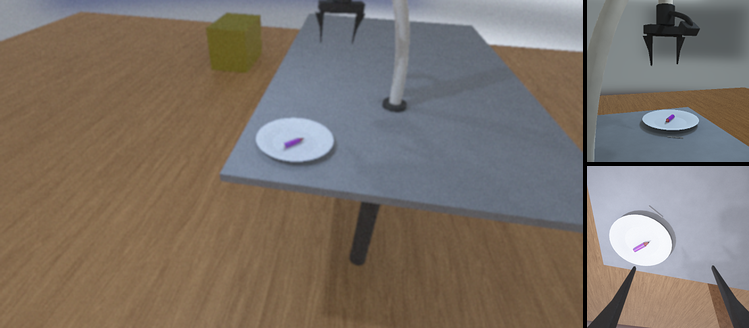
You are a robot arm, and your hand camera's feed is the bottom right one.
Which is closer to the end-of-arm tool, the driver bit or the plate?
the driver bit

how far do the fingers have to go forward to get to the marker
0.250 m

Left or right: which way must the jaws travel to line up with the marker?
left

